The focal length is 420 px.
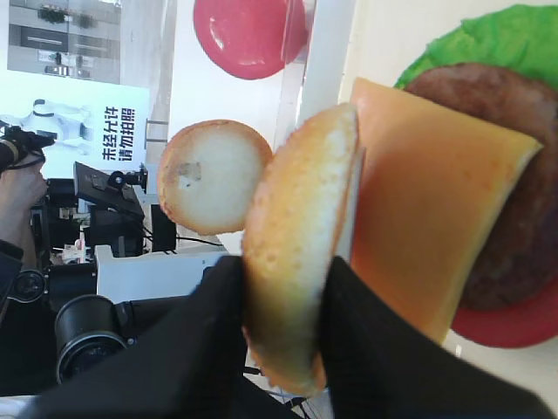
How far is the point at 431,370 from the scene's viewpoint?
65 millimetres

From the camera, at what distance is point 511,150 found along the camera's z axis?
0.125 m

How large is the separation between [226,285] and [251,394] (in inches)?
14.60

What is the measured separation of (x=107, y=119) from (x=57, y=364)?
95.95 inches

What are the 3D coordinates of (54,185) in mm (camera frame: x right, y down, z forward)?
(-747, -35, 1412)

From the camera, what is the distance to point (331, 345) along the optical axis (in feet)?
0.332

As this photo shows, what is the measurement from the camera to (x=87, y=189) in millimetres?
1050

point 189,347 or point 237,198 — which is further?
point 237,198

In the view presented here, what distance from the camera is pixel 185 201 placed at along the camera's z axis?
1.065 feet

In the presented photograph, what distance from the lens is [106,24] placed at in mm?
4862

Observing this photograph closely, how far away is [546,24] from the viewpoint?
0.144 meters

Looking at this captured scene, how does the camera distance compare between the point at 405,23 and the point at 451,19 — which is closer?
the point at 451,19

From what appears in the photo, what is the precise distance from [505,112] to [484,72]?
0.060 feet

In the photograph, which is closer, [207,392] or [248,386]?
[207,392]

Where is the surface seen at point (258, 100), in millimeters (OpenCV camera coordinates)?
(-23, -93, 416)

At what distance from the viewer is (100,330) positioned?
1.304 ft

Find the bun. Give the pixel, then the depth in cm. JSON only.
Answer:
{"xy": [296, 236], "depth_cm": 10.1}

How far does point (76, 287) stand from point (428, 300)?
81.6cm
